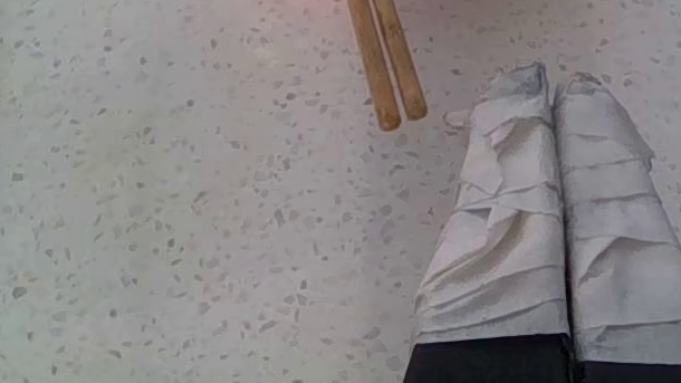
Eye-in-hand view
<question>In three-dimensional space, how far apart are the point at (46, 109) and the point at (626, 8)? In inches, please.</question>
<answer>Around 9.1 in, point to point.</answer>
<question>How far does the camera sit from the point at (326, 278)? In inches, please.</question>
<answer>10.3 in.</answer>
<question>Measure how far the point at (278, 347) and the point at (326, 278) are from each other. In inches, please.</question>
<answer>Estimated: 1.1 in.</answer>
<question>How far is the point at (226, 149) from me, looking through this camera? In inches, please.</question>
<answer>Close to 11.3 in.</answer>
<question>Depth estimate for the point at (46, 109), please. In inches, please.</question>
<answer>Around 12.1 in.</answer>
<question>what is distance between the point at (226, 149) and the point at (18, 262)
In inches, please.</question>
<answer>3.2 in or so.</answer>
<question>Give me the depth of the point at (74, 170). In inches, please.</question>
<answer>About 11.6 in.</answer>
<question>Need depth of the point at (278, 347) from the camera. In inches, please.</question>
<answer>10.1 in.</answer>
